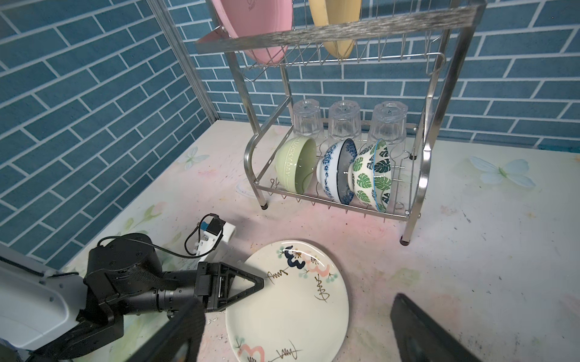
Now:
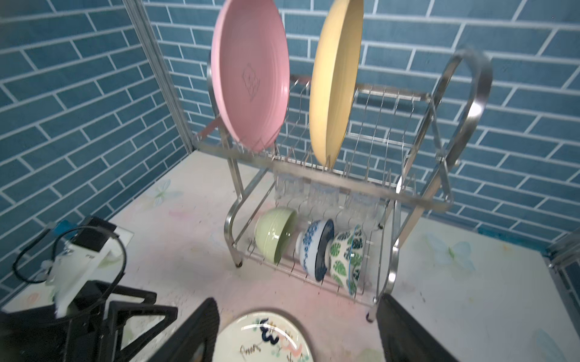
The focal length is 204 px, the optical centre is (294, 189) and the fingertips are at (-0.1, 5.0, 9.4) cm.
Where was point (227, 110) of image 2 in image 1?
[228, 15]
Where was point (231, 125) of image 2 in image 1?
[232, 26]
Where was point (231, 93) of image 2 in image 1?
[231, 4]
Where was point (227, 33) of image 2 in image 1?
out of view
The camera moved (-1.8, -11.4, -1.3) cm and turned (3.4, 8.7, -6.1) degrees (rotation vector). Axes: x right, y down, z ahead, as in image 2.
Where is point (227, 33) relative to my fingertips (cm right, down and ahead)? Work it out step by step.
Same point in image 1: out of view, so can't triangulate
Estimated depth ~ 23.3 cm
Right of the camera ~ -7.8 cm
Down from the camera ~ -16.7 cm
From the fingertips = (right, down, depth) - fingertips = (-7.8, -16.7, 23.3) - (-0.1, 5.0, 9.4) = (-7.7, -21.7, 13.9) cm
Would closing now pinch that exact spot? no
